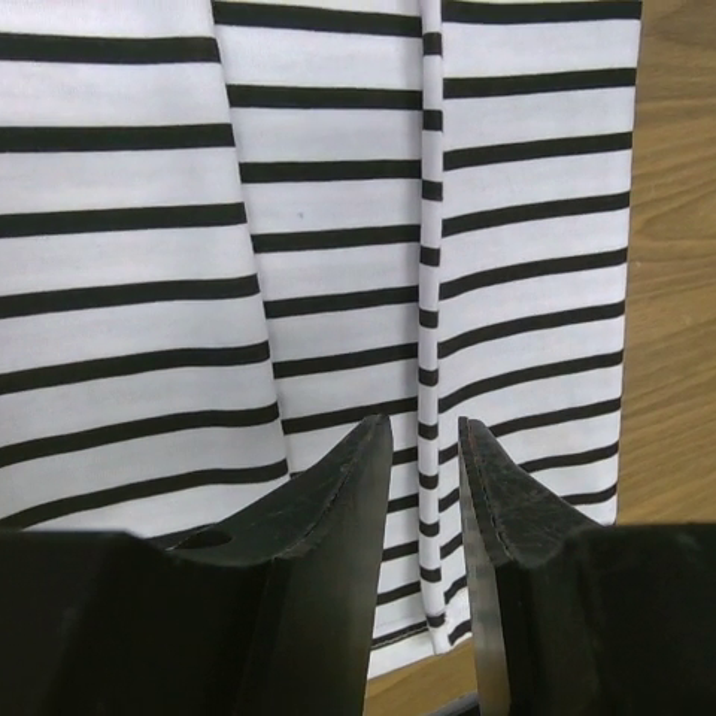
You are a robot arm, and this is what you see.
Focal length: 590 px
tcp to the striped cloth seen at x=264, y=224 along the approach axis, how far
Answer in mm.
49
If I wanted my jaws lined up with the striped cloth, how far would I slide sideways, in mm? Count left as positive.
+43
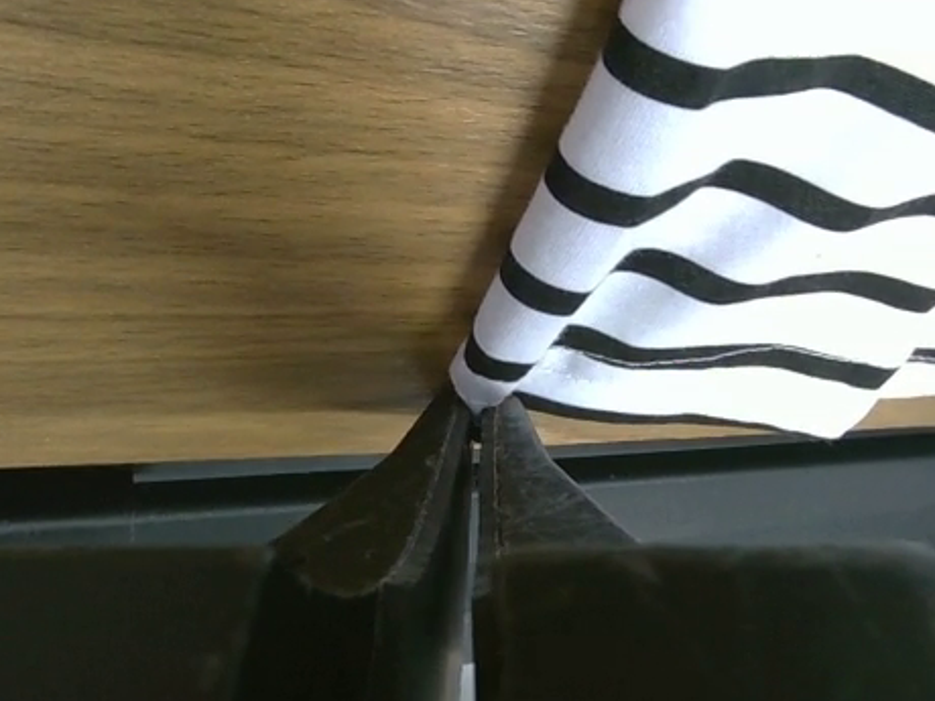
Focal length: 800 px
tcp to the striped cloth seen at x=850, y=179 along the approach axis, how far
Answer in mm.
9
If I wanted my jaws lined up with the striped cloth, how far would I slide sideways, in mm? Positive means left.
-57
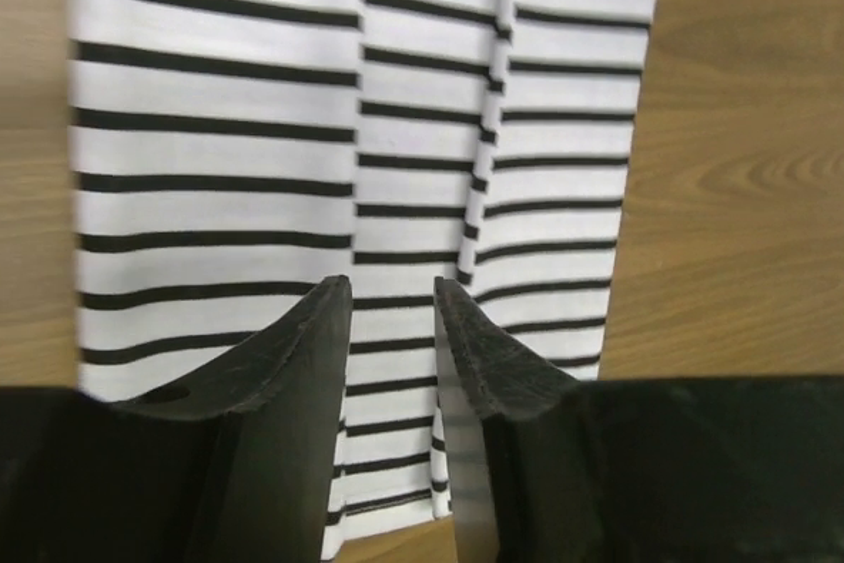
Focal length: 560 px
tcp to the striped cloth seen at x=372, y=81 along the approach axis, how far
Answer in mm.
82
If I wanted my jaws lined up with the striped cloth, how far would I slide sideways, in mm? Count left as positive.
+8
